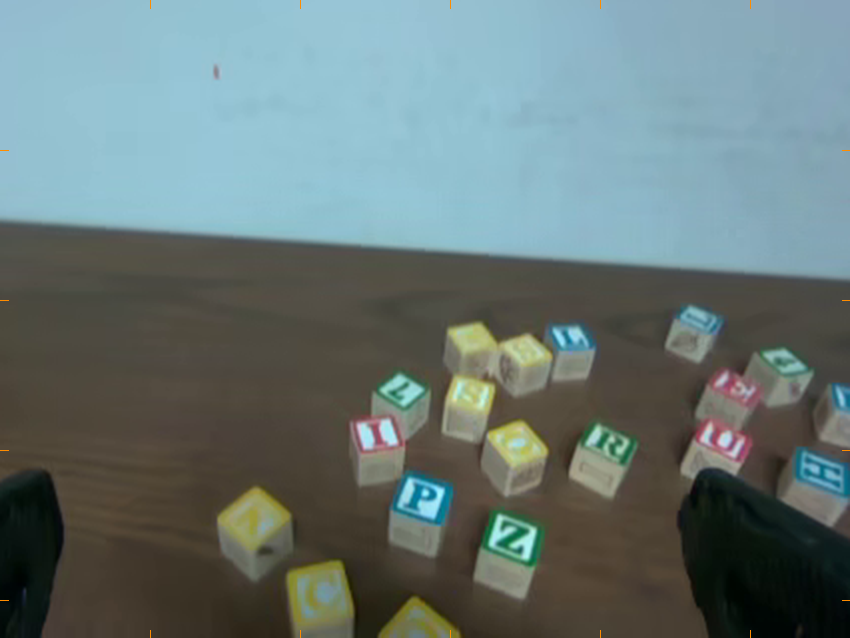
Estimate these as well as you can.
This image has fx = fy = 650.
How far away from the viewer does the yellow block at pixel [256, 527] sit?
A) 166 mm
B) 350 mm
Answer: B
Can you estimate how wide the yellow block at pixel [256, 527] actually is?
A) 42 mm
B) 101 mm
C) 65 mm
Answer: A
